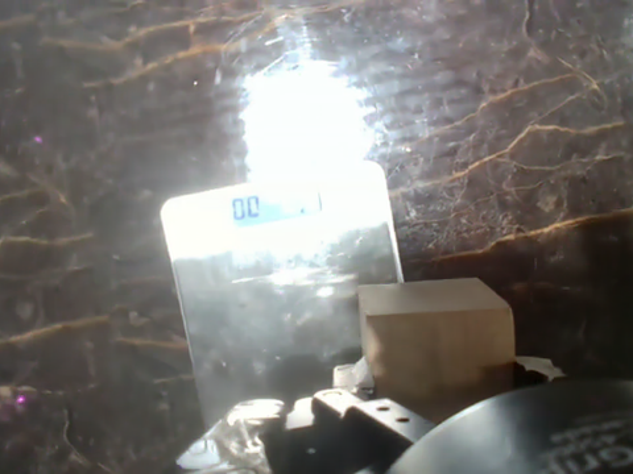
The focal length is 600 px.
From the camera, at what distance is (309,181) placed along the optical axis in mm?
281

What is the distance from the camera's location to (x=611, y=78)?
0.28 m

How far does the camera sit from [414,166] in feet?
0.93

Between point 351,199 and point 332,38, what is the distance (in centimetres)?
7.6

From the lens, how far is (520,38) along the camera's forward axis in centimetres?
27.7

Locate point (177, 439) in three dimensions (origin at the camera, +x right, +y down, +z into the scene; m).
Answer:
(-0.069, 0.100, 0.298)

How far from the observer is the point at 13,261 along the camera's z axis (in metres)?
0.29

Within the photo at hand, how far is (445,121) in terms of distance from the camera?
281 millimetres

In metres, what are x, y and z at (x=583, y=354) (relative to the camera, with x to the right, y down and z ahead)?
(0.129, 0.057, 0.285)

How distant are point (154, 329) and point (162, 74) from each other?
123mm

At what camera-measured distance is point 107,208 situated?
29.1 centimetres

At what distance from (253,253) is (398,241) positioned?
0.07 m

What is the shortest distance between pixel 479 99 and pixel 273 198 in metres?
0.11

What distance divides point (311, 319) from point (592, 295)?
5.33 inches

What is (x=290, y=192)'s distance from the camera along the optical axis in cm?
27.9

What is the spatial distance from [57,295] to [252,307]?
0.10 metres

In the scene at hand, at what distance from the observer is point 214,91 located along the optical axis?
28.6 centimetres

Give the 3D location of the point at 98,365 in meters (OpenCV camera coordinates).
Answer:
(-0.107, 0.063, 0.297)
